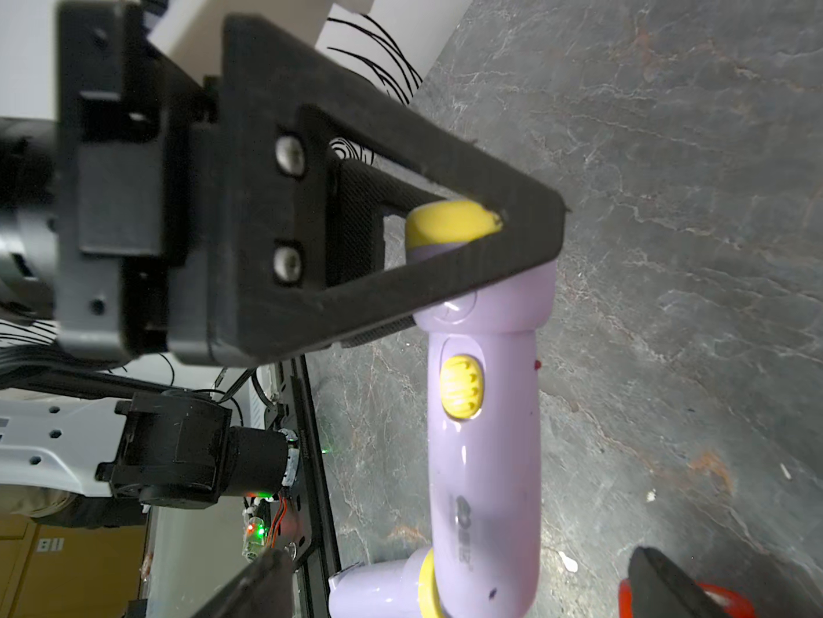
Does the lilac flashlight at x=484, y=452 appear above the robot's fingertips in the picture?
yes
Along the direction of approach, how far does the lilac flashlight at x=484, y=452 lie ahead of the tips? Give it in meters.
0.024
